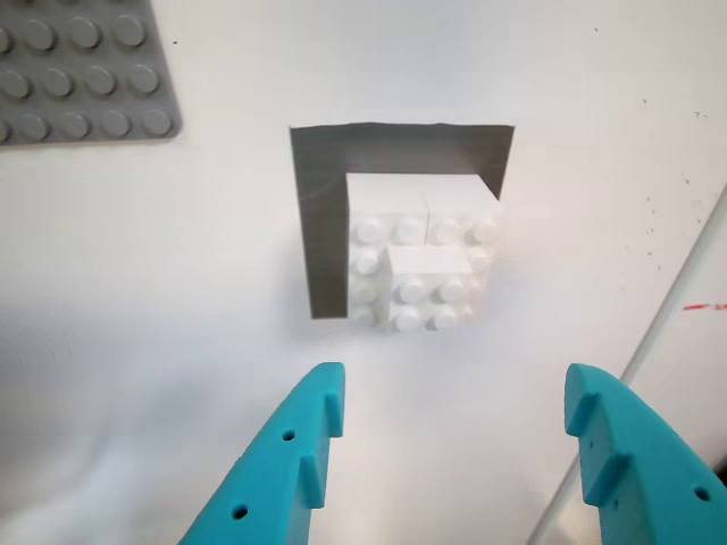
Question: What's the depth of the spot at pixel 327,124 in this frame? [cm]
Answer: 8.3

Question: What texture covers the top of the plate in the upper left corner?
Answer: Studded

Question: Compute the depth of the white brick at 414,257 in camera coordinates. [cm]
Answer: 7.7

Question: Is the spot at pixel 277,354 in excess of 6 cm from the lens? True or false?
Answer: True

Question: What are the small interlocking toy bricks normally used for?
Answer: They are normally used for building models and structures.

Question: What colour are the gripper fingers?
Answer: Teal blue

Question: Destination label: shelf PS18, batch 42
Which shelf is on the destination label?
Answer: Shelf PS18

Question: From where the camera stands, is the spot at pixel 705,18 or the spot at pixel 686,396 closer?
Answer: spot at pixel 705,18

